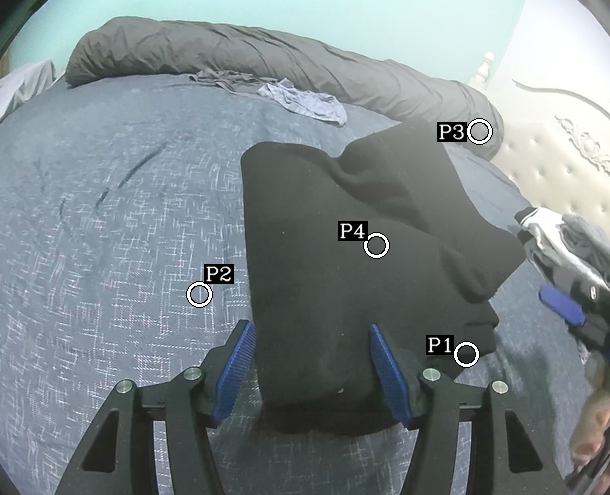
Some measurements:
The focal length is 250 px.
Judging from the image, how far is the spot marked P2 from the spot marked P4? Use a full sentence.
The distance of the spot marked P2 from the spot marked P4 is about 12.0 centimeters.

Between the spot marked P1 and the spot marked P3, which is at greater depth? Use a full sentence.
Depth comparison of the spot marked P1 and the spot marked P3: the farther is the spot marked P3.

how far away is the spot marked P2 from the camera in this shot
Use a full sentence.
Along the camera's viewing axis, the spot marked P2 is 15.7 centimeters out.

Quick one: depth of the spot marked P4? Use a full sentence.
As far as I can tell, the spot marked P4 is 14.1 centimeters from the camera.

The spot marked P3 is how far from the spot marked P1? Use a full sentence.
From the spot marked P1 to the spot marked P3 it is 95.0 centimeters.

